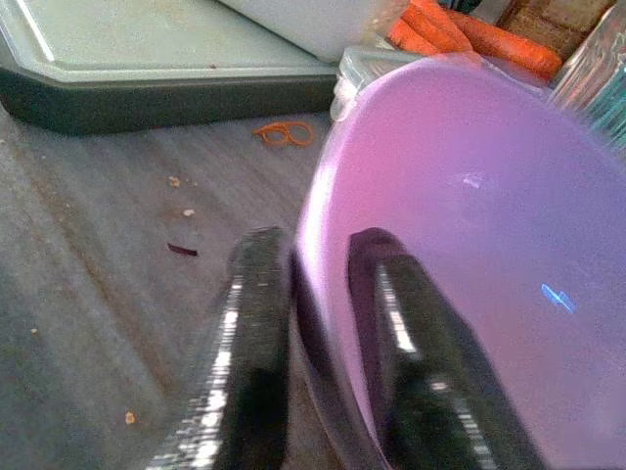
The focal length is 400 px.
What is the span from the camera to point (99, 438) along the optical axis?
111 mm

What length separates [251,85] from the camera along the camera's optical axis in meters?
0.23

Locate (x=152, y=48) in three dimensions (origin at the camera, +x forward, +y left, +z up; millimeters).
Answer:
(223, 91, 102)

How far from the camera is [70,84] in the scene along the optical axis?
0.18m

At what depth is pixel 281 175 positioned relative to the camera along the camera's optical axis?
21.1 centimetres

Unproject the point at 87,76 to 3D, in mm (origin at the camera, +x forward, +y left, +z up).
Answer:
(184, 105, 71)

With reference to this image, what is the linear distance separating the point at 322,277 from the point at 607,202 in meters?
0.14

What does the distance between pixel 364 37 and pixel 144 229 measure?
0.19m

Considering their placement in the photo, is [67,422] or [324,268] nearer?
[324,268]

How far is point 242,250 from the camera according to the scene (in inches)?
3.08

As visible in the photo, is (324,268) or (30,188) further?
(30,188)

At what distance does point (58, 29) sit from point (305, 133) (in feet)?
0.46

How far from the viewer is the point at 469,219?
0.16 meters

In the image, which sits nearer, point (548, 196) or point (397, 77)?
point (397, 77)

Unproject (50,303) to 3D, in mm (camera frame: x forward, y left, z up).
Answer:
(132, 88, -24)

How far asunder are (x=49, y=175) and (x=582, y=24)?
0.56 metres

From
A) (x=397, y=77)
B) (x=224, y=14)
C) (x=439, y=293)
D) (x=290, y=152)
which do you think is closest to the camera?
(x=439, y=293)

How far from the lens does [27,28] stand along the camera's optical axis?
0.20m

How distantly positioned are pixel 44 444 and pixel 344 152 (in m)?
0.11

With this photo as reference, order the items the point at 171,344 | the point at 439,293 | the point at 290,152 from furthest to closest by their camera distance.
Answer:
the point at 290,152 → the point at 171,344 → the point at 439,293

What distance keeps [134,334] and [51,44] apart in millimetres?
158

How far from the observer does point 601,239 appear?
0.542 ft

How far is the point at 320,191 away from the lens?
92 mm
